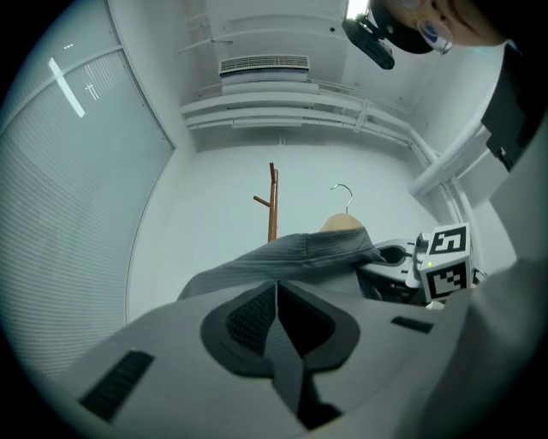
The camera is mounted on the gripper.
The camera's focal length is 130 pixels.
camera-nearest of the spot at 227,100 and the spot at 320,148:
the spot at 227,100
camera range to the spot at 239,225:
86 cm
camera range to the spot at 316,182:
104 cm
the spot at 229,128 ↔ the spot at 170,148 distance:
81 cm
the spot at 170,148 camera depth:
85 cm
